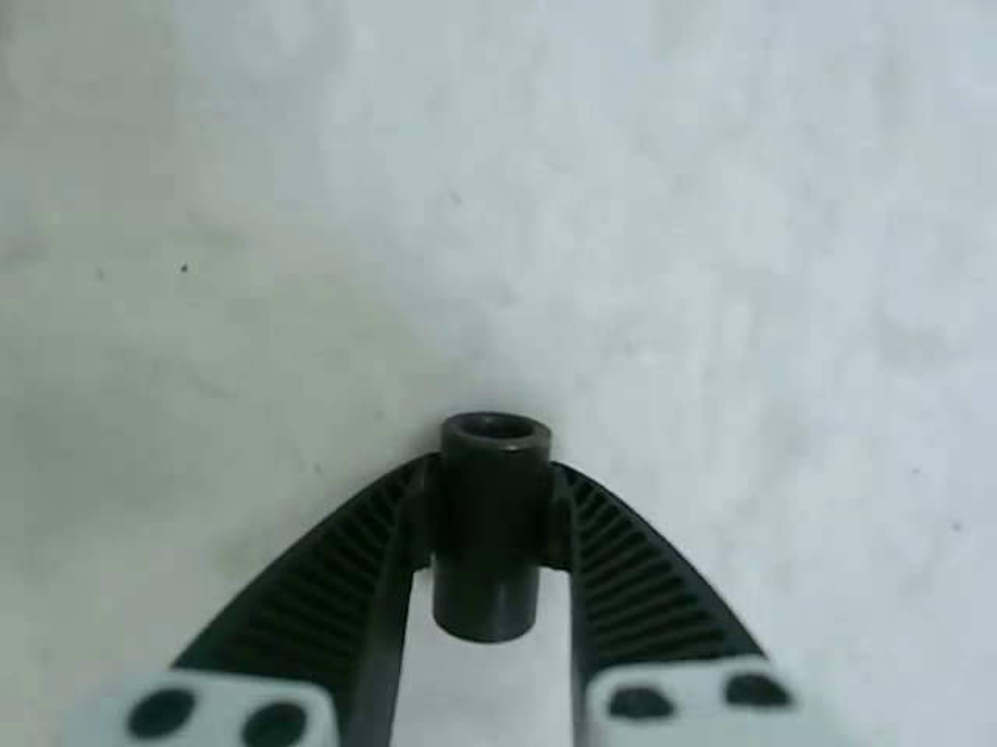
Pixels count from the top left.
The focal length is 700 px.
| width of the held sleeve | 19 mm |
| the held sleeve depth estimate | 112 mm |
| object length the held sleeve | 38 mm |
